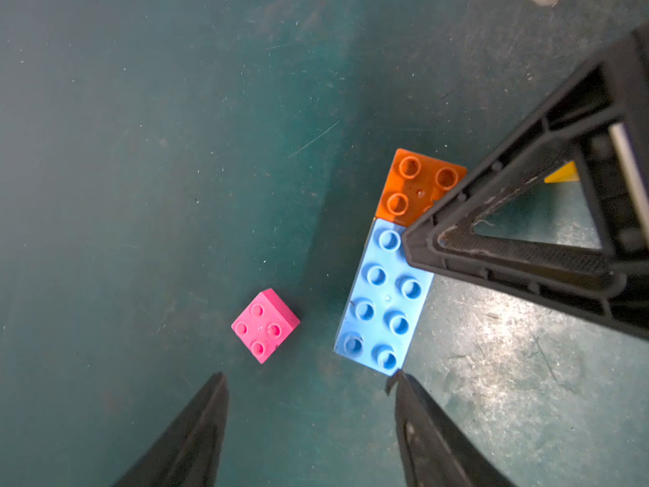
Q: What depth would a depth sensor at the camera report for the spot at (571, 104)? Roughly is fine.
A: Around 0.07 meters.
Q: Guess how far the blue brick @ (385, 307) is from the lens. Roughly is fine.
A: Around 0.13 meters.
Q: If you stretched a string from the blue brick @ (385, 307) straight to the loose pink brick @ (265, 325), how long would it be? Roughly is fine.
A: Around 0.08 meters.
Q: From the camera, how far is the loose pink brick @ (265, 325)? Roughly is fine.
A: Around 0.17 meters.
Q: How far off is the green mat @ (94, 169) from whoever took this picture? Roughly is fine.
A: Around 0.22 meters.
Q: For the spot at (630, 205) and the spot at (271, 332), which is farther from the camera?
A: The spot at (271, 332).
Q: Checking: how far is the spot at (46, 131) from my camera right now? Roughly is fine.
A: Around 0.23 meters.
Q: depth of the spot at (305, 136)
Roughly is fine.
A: Around 0.19 meters.
